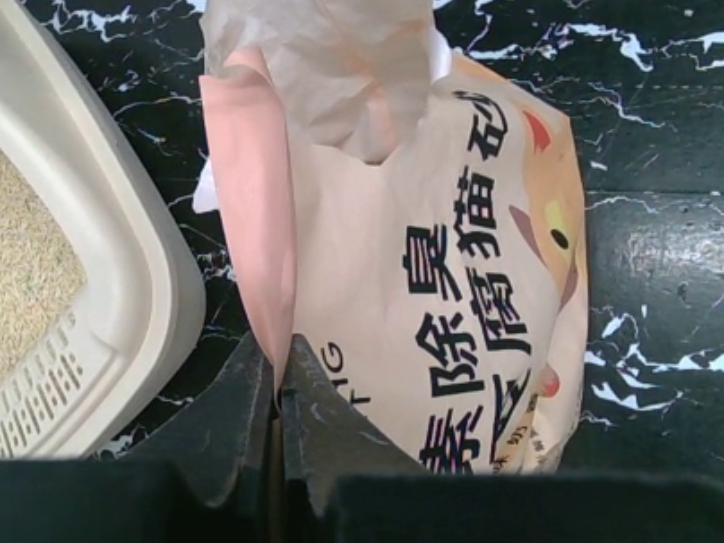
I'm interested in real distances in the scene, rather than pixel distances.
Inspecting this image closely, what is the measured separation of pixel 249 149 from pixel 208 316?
332 mm

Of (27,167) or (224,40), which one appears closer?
(224,40)

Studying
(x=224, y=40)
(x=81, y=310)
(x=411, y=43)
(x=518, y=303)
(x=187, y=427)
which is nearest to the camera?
(x=187, y=427)

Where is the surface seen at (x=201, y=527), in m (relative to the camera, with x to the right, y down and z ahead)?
(-0.010, 0.016, 0.042)

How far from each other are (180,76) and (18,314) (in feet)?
0.698

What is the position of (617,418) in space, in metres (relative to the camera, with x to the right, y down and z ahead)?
(0.126, 0.073, 0.362)

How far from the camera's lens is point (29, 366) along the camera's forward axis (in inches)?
15.67

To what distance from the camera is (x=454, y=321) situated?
0.204m

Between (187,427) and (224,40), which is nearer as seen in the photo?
(187,427)

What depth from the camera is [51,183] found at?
363 millimetres

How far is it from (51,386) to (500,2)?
1.106ft

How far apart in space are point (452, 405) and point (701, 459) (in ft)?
0.688

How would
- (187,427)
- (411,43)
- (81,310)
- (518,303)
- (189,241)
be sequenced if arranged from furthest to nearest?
(189,241)
(81,310)
(518,303)
(411,43)
(187,427)

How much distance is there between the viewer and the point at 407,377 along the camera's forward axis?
18.5cm

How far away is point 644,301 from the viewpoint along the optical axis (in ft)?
1.190

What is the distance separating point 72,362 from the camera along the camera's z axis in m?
0.378

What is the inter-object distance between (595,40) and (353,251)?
268mm

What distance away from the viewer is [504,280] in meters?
0.229

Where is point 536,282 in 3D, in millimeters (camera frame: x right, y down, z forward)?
(59, 4, 246)

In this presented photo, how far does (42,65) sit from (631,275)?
0.358 metres

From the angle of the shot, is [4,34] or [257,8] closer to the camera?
[257,8]

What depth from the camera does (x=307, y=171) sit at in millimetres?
170

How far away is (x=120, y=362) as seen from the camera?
1.204ft
